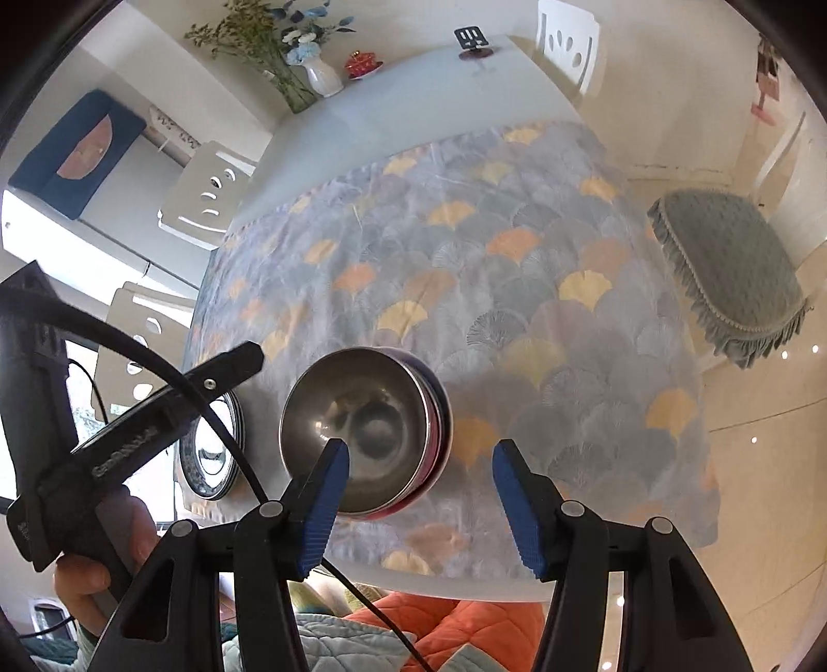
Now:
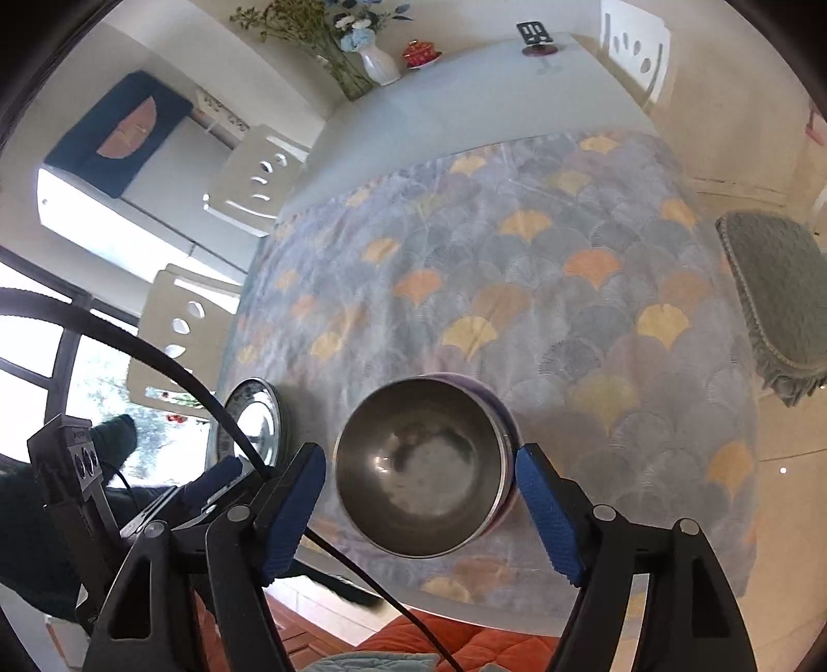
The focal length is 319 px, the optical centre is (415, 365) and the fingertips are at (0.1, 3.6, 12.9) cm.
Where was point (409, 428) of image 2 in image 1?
[346, 397]
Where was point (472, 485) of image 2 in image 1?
[406, 447]
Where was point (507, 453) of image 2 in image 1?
[435, 414]
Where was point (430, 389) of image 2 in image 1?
[363, 359]
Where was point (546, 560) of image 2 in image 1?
[505, 533]
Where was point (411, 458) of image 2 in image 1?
[349, 425]
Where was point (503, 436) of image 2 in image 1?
[429, 397]
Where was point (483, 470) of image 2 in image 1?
[417, 433]
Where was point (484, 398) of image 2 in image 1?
[412, 366]
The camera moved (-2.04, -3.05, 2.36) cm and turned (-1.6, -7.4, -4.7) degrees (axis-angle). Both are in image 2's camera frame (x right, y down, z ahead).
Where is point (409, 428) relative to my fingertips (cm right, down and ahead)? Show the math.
In image 1: (346, 397)
Lens distortion: small
Without the rotation = (346, 397) rotated by (1.6, 7.4, 4.7) degrees = (386, 384)
Shift in y = 384 - 428 = -44 px
Pixels from centre = 384 - 365 = 19 px
Depth = (focal length · move down - pixels from centre · move ahead) / shift = (319 · (-3.05) - 19 · 2.36) / (-44) = (-972.95 - 44.84) / (-44) = -1017.79 / (-44) = 23.1 cm
Right of the camera = (x - centre x) · depth / focal length = (409 - 415) · 23.1 / 319 = -0.4 cm
Down from the camera = (y - centre y) · depth / focal length = (428 - 365) · 23.1 / 319 = 4.6 cm
From the fingertips = (right, down, depth) - fingertips = (-0.4, 4.6, 23.1) - (0.1, 3.6, 12.9) = (-0.5, 1.0, 10.2) cm
Is that point where the fingertips would close? no
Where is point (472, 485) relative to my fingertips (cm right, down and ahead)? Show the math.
In image 1: (406, 447)
Lens distortion: too large to triangulate
Depth by eye ≈ 22.0 cm
Right of the camera ≈ 4.1 cm
Down from the camera ≈ 8.8 cm
From the fingertips = (right, down, depth) - fingertips = (4.1, 8.8, 22.0) - (0.1, 3.6, 12.9) = (4.0, 5.2, 9.1) cm
Is that point where the fingertips would close? no
